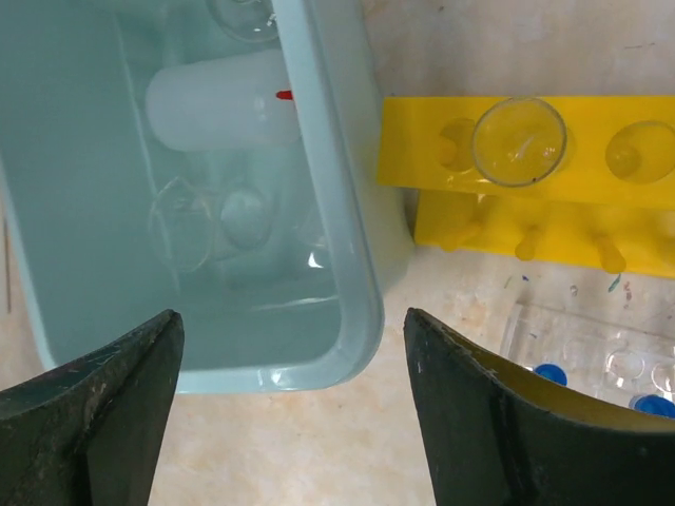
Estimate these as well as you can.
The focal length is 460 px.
Q1. Could you tell me how far to the left or right the teal bin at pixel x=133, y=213 is from the fingers?
A. left 12 centimeters
B. right 12 centimeters
A1. A

Q2. Could you tell me how far to the left or right the white bottle is from the fingers?
A. right 5 centimeters
B. left 5 centimeters
A2. B

Q3. So how far away from us is the white bottle in this picture?
A. 28 centimeters
B. 83 centimeters
C. 143 centimeters
D. 49 centimeters
A3. A

Q4. What forward distance along the gripper's axis separates the fingertips from the teal bin?
A. 16 centimeters
B. 8 centimeters
A4. A

